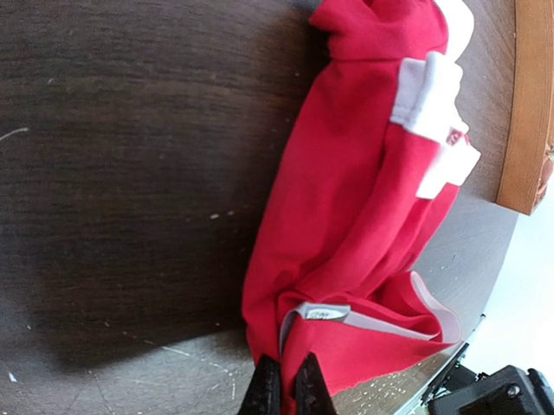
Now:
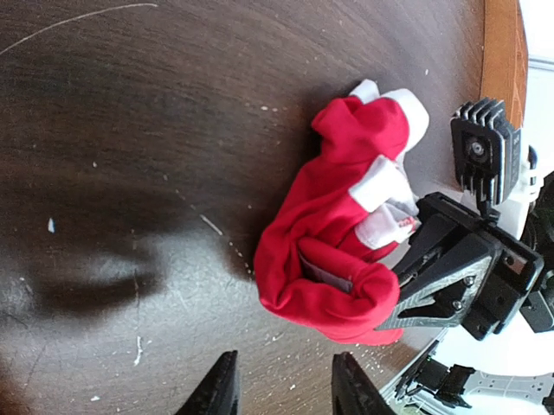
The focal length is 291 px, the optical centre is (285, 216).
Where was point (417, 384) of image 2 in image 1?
[444, 390]
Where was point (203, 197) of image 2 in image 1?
[157, 330]
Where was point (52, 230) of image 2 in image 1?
[15, 380]
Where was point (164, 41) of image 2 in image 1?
[51, 175]
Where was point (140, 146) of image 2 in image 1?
[68, 301]
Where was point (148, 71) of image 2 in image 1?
[45, 219]
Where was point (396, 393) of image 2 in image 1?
[422, 402]
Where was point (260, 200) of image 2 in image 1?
[229, 314]
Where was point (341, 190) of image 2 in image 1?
moved
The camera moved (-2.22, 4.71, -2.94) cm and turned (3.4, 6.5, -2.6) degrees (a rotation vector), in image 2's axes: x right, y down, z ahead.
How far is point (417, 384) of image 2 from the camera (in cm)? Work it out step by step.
In image 1: (444, 390)
Lens distortion: too large to triangulate
Depth by eye ≈ 49.0 cm
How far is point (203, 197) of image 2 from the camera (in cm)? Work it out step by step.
In image 1: (157, 330)
Lens distortion: too large to triangulate
Depth by eye ≈ 10.6 cm
